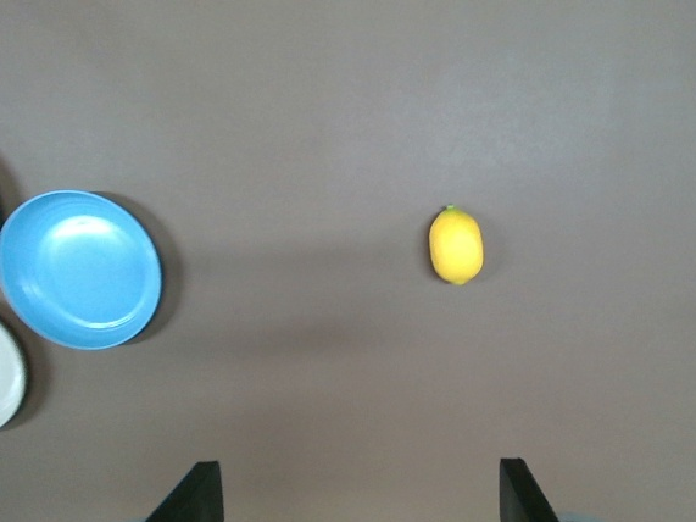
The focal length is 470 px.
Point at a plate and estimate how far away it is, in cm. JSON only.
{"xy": [79, 261], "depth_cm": 58.0}
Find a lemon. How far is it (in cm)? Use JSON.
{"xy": [456, 237], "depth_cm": 51.9}
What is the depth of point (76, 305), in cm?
59.2
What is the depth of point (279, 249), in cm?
58.3
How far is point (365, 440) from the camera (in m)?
0.638
